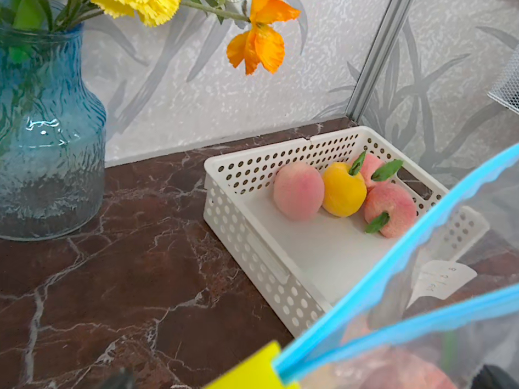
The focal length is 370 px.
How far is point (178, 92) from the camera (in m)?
0.55
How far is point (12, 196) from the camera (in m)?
0.33
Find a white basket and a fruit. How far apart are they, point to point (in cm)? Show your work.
White basket: pixel (314, 257), depth ~ 48.2 cm
Fruit: pixel (299, 182), depth ~ 49.3 cm
Gap across the image ~ 9.4 cm
Depth gap = 49.3 - 48.2 = 1.1 cm
Distance = sqrt(gap across the image**2 + depth gap**2) = sqrt(9.4**2 + 1.1**2) = 9.5 cm
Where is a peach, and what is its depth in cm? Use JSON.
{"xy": [390, 200], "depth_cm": 54.2}
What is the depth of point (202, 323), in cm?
36.5
